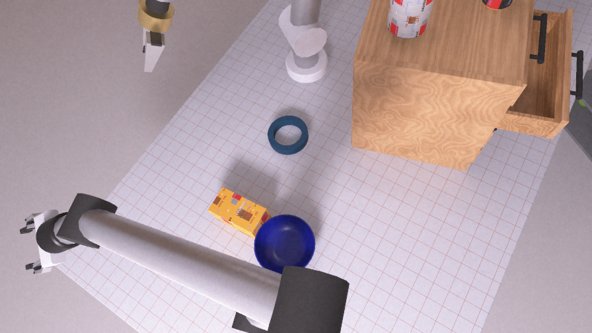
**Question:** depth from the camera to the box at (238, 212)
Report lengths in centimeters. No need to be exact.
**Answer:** 88 cm

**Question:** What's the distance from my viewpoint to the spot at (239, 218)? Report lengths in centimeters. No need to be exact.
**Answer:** 88 cm

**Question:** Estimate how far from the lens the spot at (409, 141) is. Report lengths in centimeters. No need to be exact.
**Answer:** 90 cm

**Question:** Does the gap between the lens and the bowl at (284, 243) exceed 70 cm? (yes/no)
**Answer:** Yes

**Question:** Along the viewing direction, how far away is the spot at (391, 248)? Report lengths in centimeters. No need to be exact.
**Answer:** 88 cm

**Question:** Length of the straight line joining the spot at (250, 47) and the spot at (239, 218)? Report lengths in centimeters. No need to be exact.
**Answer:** 58 cm

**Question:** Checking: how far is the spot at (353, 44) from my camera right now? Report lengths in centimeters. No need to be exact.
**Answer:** 115 cm

